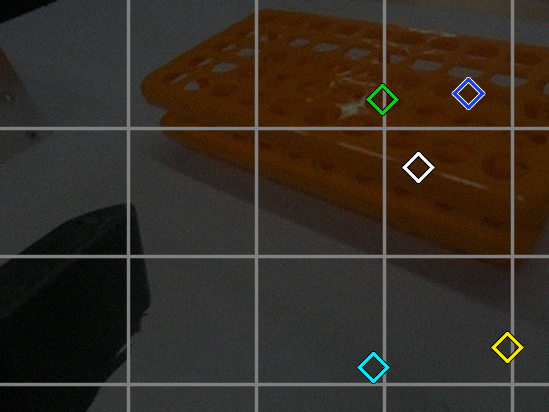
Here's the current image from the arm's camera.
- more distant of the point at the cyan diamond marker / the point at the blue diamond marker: point at the blue diamond marker
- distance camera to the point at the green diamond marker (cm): 22.1
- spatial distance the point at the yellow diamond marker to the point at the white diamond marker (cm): 7.9
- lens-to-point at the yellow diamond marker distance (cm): 15.9
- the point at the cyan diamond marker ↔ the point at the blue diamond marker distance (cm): 13.7
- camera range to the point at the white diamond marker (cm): 17.6
